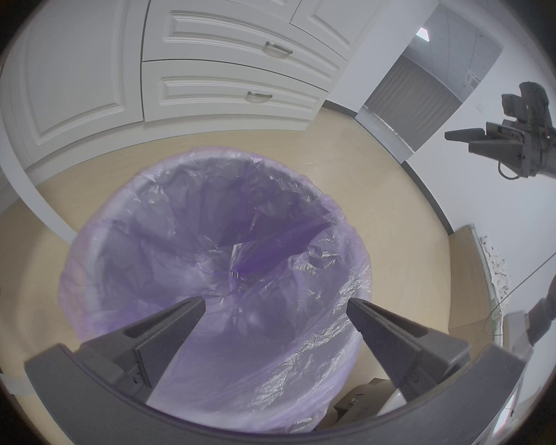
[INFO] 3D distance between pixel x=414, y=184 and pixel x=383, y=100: 483 centimeters
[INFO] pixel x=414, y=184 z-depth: 152 centimeters
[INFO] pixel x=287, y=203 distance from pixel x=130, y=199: 16 centimeters
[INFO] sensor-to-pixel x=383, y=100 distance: 391 centimeters
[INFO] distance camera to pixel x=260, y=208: 21 centimeters
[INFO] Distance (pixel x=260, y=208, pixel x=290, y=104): 66 centimeters
